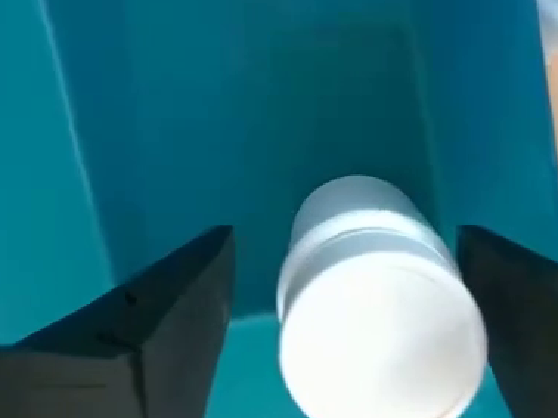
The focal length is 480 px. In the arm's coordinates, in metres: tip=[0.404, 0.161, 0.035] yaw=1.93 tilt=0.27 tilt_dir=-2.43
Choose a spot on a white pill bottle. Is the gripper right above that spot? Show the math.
White pill bottle: pixel (375, 305)
Where the gripper would land: (358, 253)
Error right in the image ≈ 0.003 m
Error up in the image ≈ -0.001 m
Image right, in the arm's axes = (cos(yaw), sin(yaw)) = (cos(1.93), sin(1.93)) = (-0.352, 0.936)
Image up, in the arm's axes = (-sin(yaw), cos(yaw)) = (-0.936, -0.352)
Move = error right × image right + error up × image up = 0.003 × (-0.352, 0.936) + (-0.001) × (-0.936, -0.352) = (0.000, 0.003) m
New position = tip + move = (0.404, 0.161) + (0.000, 0.003) = (0.404, 0.164) m
Length of the move = √(0.000² + 0.003²) = 0.003 m
Lined up (within 0.02 m)? 0.003 < 0.02, so yes
